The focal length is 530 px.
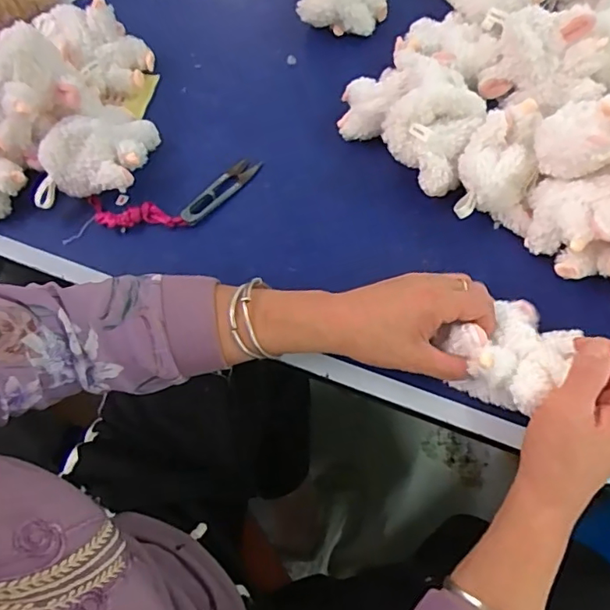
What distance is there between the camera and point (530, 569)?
346 millimetres

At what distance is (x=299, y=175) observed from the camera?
0.55 meters

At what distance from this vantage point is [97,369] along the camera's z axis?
15.97 inches

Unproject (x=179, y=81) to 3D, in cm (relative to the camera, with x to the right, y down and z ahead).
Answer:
(-14.5, -25.7, 60.9)

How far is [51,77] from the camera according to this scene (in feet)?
1.63

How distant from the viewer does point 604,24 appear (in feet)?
1.61

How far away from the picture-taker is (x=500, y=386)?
1.301ft

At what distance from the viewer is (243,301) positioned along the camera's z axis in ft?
1.38

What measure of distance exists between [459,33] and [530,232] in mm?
234

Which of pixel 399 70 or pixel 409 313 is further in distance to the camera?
pixel 399 70

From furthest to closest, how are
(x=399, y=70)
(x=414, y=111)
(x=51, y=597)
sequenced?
1. (x=399, y=70)
2. (x=414, y=111)
3. (x=51, y=597)

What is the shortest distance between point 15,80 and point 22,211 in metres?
0.12

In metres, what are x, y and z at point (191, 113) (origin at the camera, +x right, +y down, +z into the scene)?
(-0.126, -0.212, 0.587)

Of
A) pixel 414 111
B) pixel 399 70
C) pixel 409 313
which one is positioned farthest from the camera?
pixel 399 70

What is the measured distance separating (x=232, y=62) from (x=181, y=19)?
0.12 metres

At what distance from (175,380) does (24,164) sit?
0.28 metres

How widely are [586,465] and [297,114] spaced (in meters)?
0.43

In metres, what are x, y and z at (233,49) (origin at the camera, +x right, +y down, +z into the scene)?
(-0.084, -0.300, 0.623)

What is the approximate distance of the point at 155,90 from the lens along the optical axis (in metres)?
0.60

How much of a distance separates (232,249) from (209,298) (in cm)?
9.6

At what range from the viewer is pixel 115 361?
41.8 centimetres

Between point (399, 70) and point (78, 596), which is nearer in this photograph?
point (78, 596)

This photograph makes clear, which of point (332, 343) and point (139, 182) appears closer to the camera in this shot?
point (332, 343)
